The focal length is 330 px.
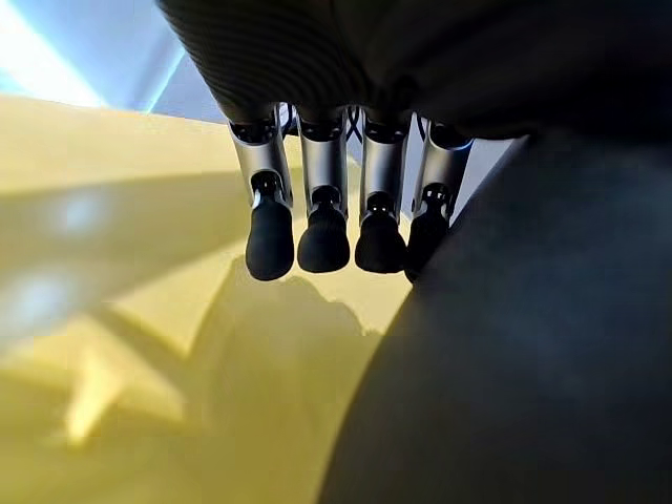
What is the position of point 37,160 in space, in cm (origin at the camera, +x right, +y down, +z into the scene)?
(-11.8, -4.3, 12.6)

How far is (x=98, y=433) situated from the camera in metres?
0.095

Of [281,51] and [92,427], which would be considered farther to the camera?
[92,427]

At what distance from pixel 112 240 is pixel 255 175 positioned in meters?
0.066

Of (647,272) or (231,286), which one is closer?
(647,272)

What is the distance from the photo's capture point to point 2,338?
3.59 inches

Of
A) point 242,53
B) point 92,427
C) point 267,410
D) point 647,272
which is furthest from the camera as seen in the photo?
point 267,410

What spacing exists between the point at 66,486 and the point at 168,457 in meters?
0.026

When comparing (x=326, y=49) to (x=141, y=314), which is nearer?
(x=326, y=49)

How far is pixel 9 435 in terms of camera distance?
0.082 m

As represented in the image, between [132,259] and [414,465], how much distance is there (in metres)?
0.126

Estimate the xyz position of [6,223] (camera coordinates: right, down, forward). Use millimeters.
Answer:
(-111, -16, 108)

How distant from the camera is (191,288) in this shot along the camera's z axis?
0.472ft

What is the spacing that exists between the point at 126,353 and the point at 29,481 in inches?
1.63

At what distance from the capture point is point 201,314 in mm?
141

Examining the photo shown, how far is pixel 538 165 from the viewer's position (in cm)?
6.2

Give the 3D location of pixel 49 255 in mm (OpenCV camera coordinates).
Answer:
(-99, -5, 111)

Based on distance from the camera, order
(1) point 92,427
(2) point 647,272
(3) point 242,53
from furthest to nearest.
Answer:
(1) point 92,427
(3) point 242,53
(2) point 647,272

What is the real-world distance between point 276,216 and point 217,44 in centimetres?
5.4

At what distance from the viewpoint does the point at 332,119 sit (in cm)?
10.2

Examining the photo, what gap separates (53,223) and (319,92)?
0.111 meters

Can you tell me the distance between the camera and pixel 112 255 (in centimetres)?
12.7

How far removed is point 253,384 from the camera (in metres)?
0.140
